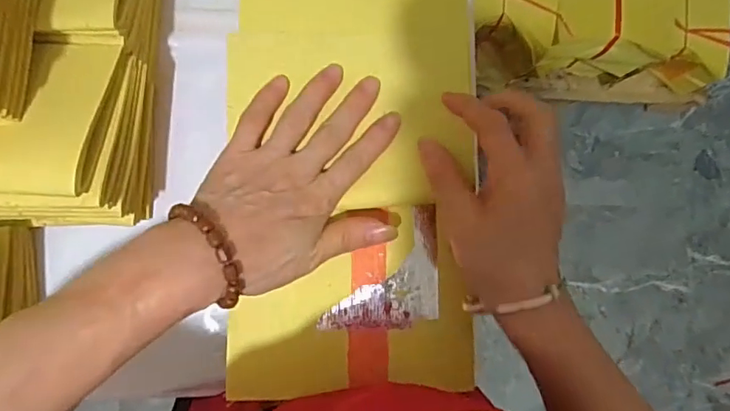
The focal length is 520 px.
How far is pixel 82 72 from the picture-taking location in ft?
1.149

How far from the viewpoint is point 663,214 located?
1.481m

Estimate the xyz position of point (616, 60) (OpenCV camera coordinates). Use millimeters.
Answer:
(541, -314, 1115)

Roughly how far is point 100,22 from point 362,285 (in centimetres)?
25.1

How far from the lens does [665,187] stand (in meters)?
1.484

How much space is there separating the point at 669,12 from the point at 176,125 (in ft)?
3.909

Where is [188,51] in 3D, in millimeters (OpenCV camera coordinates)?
(-156, -137, 450)

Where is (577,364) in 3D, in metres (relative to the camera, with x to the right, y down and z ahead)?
(0.118, 0.087, 0.301)

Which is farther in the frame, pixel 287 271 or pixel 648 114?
pixel 648 114

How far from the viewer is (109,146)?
0.351m

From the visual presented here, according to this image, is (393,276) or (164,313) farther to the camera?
(393,276)

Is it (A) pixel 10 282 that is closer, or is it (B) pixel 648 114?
(A) pixel 10 282

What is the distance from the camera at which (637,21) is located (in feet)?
4.011

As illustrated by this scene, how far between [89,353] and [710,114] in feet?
5.435

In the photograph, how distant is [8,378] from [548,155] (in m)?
0.284

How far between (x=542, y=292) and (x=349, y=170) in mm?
130

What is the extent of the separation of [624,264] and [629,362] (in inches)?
10.17

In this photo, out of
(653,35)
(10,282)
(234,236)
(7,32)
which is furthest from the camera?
(653,35)

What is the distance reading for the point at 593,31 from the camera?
104.3 cm

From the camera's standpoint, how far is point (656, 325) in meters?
1.484

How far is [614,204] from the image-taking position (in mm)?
1445

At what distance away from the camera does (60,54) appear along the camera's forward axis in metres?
0.356

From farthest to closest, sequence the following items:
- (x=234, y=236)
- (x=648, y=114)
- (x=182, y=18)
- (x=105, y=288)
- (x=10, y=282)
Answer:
(x=648, y=114), (x=182, y=18), (x=10, y=282), (x=234, y=236), (x=105, y=288)
